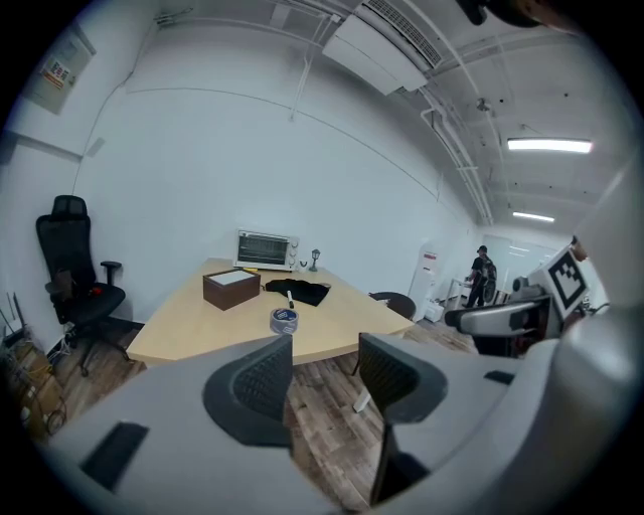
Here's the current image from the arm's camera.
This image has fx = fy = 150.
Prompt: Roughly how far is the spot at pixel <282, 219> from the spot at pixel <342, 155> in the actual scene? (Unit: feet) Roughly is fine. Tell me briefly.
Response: Looks like 3 feet.

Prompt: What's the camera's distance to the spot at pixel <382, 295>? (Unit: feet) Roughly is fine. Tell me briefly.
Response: About 5 feet.

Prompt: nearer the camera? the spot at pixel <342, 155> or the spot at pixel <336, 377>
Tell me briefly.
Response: Closer: the spot at pixel <336, 377>

